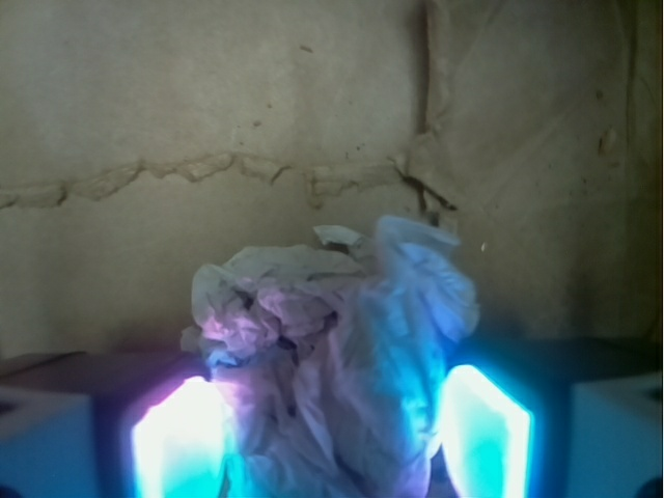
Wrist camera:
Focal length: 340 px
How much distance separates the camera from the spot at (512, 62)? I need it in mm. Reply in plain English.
It's 72 mm away.

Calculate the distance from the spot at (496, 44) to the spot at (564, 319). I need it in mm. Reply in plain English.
That's roughly 65 mm.

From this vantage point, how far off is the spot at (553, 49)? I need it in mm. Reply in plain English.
Its depth is about 72 mm.

